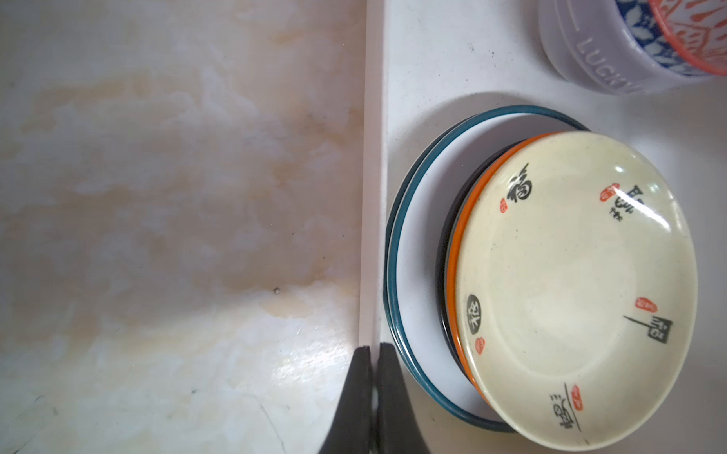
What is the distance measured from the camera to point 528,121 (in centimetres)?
16.0

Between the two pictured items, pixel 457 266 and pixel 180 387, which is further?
pixel 180 387

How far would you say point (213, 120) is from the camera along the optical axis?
0.145 metres

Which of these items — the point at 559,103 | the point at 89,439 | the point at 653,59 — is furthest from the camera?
the point at 559,103

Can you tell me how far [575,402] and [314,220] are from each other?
178 millimetres

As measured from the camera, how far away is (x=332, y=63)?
153 mm

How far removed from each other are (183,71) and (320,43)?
0.250 ft

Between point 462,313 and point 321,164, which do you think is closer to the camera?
point 462,313

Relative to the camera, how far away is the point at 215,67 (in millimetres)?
143

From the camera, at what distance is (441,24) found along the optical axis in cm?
15.3

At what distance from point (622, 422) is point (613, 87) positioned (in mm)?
175

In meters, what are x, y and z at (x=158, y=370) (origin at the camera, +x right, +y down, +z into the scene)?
(-0.111, 0.072, 0.148)

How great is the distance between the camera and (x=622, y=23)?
11.8 centimetres

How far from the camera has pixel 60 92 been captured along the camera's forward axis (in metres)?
0.131

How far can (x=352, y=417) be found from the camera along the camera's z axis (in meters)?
0.064

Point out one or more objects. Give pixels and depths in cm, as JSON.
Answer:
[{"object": "lavender bowl", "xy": [593, 54], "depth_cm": 13.3}]

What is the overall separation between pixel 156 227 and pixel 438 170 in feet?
0.520

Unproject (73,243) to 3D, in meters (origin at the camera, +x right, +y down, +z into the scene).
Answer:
(-0.146, 0.007, 0.137)
